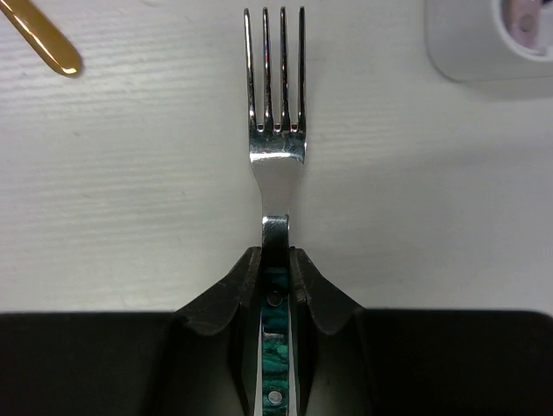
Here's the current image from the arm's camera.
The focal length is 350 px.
Is the separation between the point at (114, 82) and the camera under 200 mm?
Yes

Find out if the point at (498, 401) is farther than 70 mm from the camera
No

I'd like the distance from the camera to the pink-ended utensil at pixel (527, 20). Roughly is fine.
140 mm

What depth would a depth sensor at the camera report for the silver fork at pixel (275, 129)? Roughly is fine.
143 mm

How far off is the gold handle at pixel (40, 38) from whoever took this picture? Roughly is fine.
130 mm

Is the point at (277, 241) more distant from the camera than 200 mm?
No

